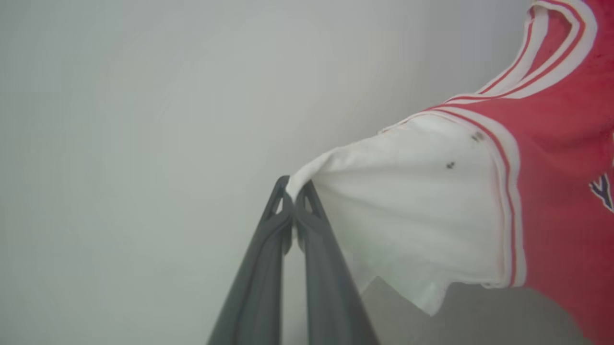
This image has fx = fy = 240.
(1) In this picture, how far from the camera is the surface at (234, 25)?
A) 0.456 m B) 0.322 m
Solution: B
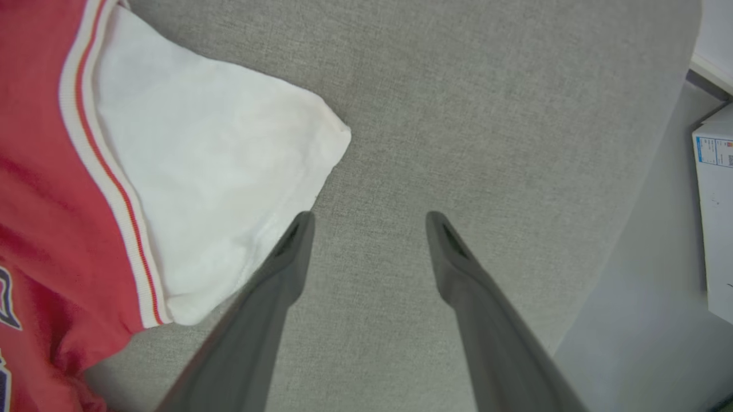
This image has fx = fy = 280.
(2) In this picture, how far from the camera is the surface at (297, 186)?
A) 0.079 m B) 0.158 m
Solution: B
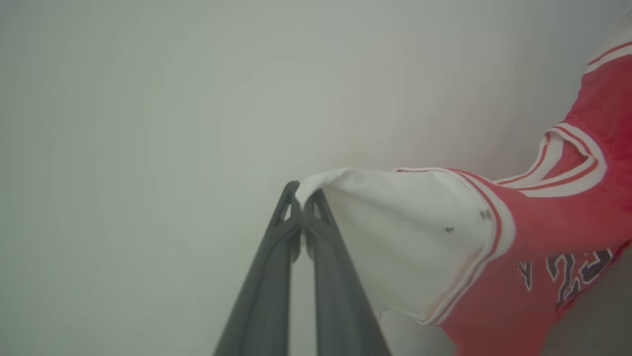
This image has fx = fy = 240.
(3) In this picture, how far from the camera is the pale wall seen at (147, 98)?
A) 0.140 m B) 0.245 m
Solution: B
